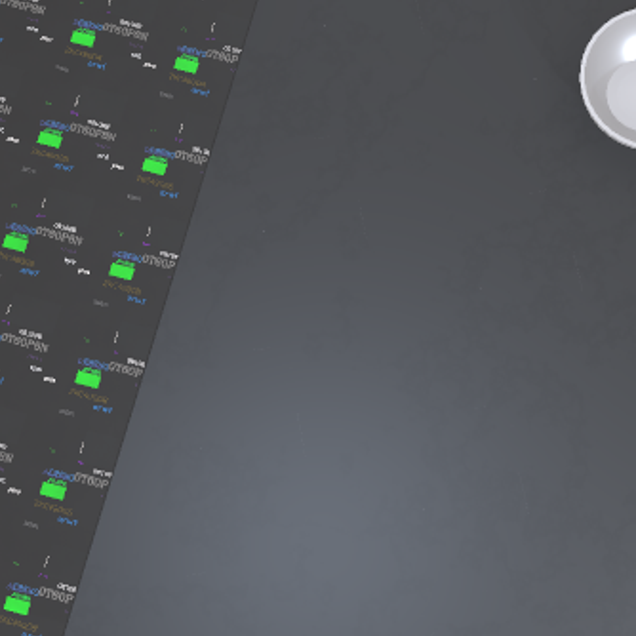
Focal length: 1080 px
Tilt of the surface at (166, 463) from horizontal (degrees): 0
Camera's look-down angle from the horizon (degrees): 80
